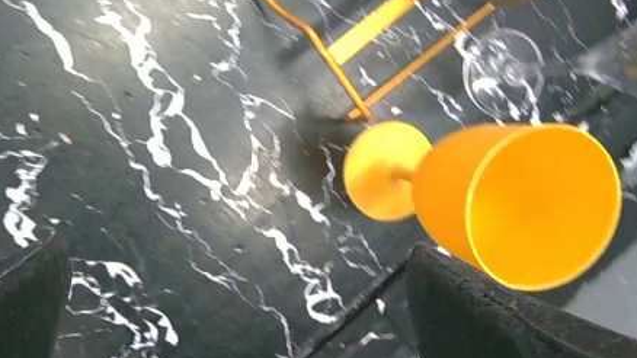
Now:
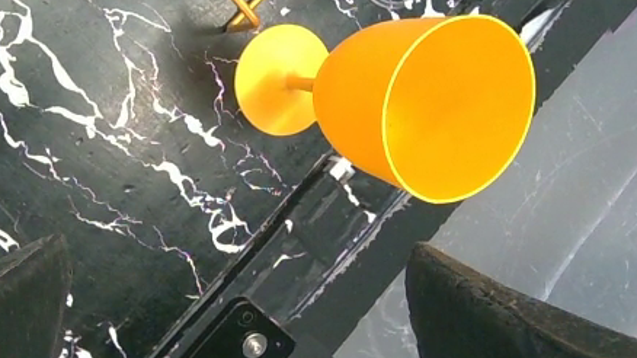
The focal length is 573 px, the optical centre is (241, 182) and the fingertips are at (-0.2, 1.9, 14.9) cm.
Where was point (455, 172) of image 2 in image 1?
[537, 265]
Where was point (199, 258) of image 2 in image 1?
[293, 322]
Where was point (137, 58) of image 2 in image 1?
[263, 138]
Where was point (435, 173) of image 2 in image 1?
[517, 263]
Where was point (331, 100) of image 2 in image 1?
[424, 186]
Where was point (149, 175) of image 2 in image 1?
[258, 239]
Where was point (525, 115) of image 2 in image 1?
[609, 220]
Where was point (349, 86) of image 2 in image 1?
[441, 176]
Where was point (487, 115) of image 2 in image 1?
[573, 217]
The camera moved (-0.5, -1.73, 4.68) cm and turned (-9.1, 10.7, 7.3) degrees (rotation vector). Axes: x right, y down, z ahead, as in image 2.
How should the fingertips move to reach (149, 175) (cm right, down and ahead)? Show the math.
Match in image 1: (258, 239)
Lens distortion: small
Without the rotation = (258, 239) rotated by (9.1, -10.7, -7.3) degrees = (152, 152)
Parallax in y = 152 - 175 = -23 px
Pixels from centre = 152 - 182 = -30 px
Depth = (focal length × move down - pixels from centre × move ahead) / parallax = (573 × (-1.73) - (-30) × 4.68) / (-23) = (-991.29 - (-140.4)) / (-23) = -850.89 / (-23) = 37.0 cm
Right of the camera = (x - centre x) × depth / focal length = (149 - 241) × 37.0 / 573 = -5.9 cm
Down from the camera = (y - centre y) × depth / focal length = (175 - 182) × 37.0 / 573 = -0.5 cm
Offset = (right, down, depth) - fingertips = (-5.9, -0.5, 37.0) - (-0.2, 1.9, 14.9) = (-5.7, -2.4, 22.1) cm
If I closed now, would that point be between the fingertips? no
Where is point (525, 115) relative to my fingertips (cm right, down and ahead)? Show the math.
Match in image 1: (609, 220)
Lens distortion: small
Without the rotation = (609, 220) rotated by (9.1, -10.7, -7.3) degrees = (471, 93)
Parallax in x = 471 - 525 = -54 px
Pixels from centre = 471 - 241 = 230 px
Depth = (focal length × move right - pixels from centre × move ahead) / parallax = (573 × (-0.5) - 230 × 4.68) / (-54) = (-286.5 - 1076.4) / (-54) = -1362.9 / (-54) = 25.2 cm
Right of the camera ≈ 12.7 cm
Down from the camera ≈ -3.0 cm
Offset = (right, down, depth) - fingertips = (12.7, -3.0, 25.2) - (-0.2, 1.9, 14.9) = (12.9, -4.9, 10.3) cm
If I closed now, would that point be between the fingertips? no
